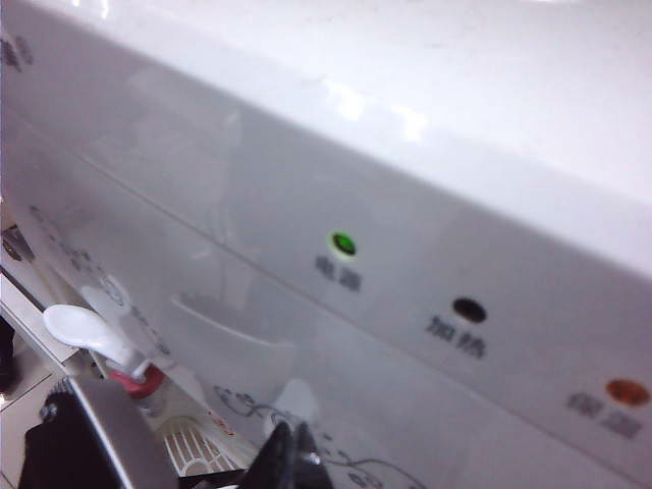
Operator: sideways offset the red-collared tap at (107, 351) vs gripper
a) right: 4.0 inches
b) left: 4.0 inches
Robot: b)
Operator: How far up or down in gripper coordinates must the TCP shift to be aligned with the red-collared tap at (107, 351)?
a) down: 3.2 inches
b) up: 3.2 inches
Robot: a)
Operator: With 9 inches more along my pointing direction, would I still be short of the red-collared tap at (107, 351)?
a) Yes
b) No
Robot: b)
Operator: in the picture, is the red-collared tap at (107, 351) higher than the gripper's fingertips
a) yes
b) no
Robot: a)
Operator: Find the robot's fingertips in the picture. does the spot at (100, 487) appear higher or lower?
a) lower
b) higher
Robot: a)
